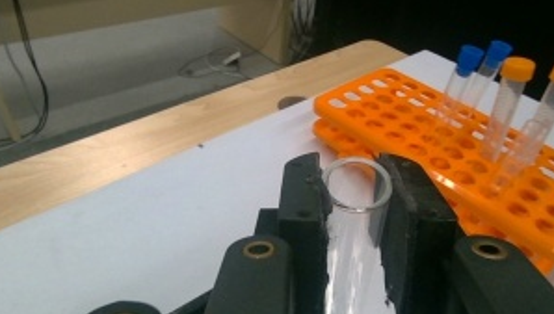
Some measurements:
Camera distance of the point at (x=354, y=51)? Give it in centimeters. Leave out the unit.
63.5

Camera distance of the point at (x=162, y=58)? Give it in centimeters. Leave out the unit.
199.3

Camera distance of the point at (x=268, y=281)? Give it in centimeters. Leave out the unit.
6.3

